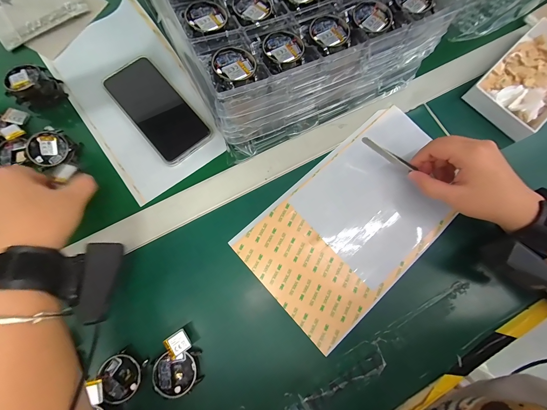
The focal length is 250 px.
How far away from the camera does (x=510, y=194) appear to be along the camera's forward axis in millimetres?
252

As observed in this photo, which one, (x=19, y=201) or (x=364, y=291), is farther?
(x=364, y=291)

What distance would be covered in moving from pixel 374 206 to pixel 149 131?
0.326 metres

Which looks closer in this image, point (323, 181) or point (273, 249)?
point (273, 249)

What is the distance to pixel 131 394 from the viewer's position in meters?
0.257

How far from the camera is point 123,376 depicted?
0.868 ft

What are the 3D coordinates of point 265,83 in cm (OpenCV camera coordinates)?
(-0.8, -12.5, 25.5)

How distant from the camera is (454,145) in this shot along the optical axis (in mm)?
267

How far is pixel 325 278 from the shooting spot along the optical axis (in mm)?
298

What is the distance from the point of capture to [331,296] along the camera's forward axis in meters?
0.293

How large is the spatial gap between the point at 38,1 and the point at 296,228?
0.527 meters

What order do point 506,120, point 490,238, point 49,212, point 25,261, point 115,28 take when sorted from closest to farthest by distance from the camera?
1. point 25,261
2. point 49,212
3. point 490,238
4. point 506,120
5. point 115,28

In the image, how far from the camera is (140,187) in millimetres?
328

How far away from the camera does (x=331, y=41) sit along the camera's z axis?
27.2 cm

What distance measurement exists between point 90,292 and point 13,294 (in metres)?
0.050

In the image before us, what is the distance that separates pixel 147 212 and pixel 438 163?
1.170 feet

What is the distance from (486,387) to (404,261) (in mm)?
170

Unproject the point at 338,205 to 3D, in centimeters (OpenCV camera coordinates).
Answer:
(9.5, 0.0, 36.6)

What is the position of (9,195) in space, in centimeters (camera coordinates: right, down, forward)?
(-21.9, -0.8, 20.6)

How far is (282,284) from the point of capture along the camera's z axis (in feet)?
0.971

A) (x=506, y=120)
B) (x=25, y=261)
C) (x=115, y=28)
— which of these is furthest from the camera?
(x=115, y=28)

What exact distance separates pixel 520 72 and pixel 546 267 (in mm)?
286

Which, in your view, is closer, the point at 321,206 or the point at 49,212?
the point at 49,212
